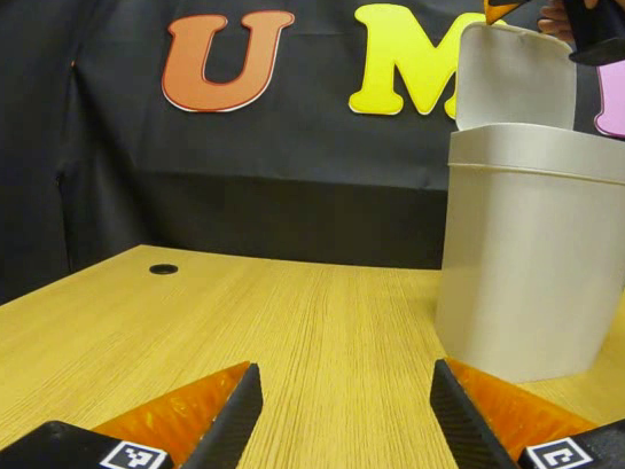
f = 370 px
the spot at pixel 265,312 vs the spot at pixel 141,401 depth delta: 8.2 inches
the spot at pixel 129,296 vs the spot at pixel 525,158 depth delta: 8.7 inches
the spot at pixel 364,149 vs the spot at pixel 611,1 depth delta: 19.3 inches
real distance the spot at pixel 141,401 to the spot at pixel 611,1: 21.9 inches
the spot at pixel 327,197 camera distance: 26.5 inches
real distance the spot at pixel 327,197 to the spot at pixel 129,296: 15.6 inches
